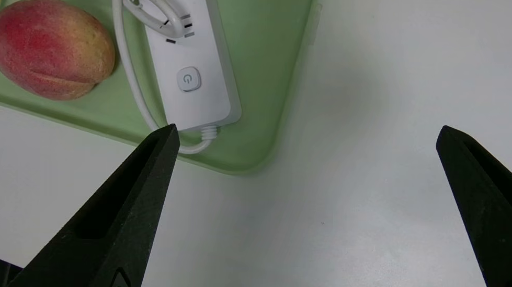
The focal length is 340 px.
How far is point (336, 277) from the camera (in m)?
0.258
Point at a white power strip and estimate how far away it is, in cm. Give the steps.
Pixel: (192, 60)
Edge pixels: (151, 54), (224, 38)
Size in pixels = √((224 - 151)² + (54 - 38)²) = 75 px
Actual size ≈ 5.3 cm
Distance = focal length · actual size / size in pixels = 340 · 5.3 / 75 = 24.0 cm
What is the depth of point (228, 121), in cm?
24.9
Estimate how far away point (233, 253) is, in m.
0.271
